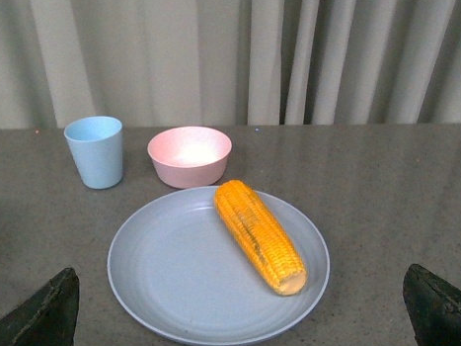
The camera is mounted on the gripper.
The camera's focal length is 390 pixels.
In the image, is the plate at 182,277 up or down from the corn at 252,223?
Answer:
down
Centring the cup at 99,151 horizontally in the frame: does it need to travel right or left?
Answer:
right
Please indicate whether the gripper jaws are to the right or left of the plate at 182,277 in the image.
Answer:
right
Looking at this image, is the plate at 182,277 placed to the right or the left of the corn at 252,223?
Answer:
left
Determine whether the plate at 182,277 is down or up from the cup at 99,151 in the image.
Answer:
down
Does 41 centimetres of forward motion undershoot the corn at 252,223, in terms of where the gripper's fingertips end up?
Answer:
no
